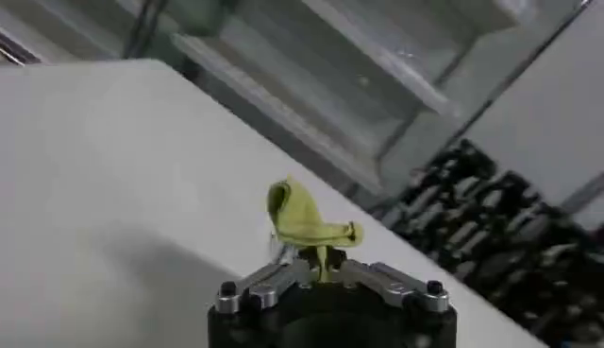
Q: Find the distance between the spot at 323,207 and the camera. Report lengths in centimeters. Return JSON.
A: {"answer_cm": 57.2}
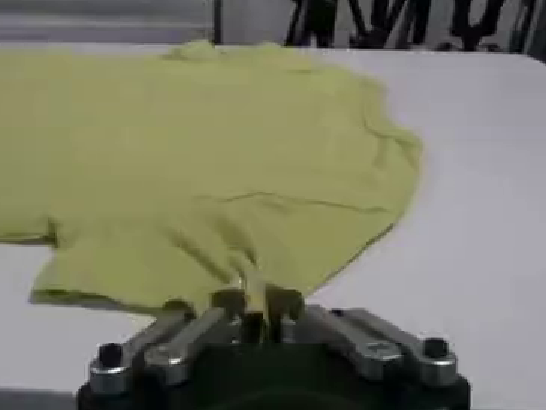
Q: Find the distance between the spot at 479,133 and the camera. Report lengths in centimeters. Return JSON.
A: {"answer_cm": 43.4}
